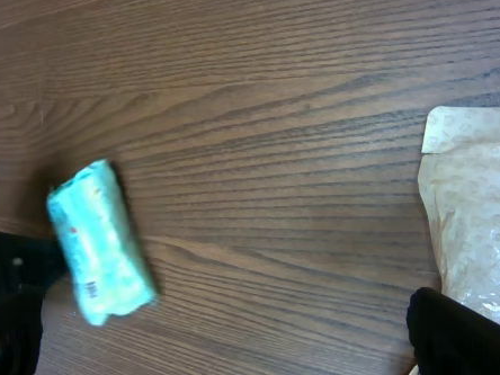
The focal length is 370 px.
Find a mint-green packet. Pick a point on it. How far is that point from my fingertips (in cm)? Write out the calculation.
Where the fingertips would meet: pixel (233, 304), depth ≈ 9.5 cm
Mint-green packet: pixel (114, 286), depth ≈ 30.1 cm
Ahead = object depth - fingertip depth = 30.1 - 9.5 = 20.6 cm
Right of the fingertips ≈ -9.9 cm
Down from the fingertips ≈ 6.1 cm
Total distance = √(ahead² + right² + down²) = √(20.6² + (-9.9)² + 6.1²) = 23.7 cm
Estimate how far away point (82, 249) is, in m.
0.31
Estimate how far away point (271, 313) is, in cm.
25.8
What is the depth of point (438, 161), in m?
0.21
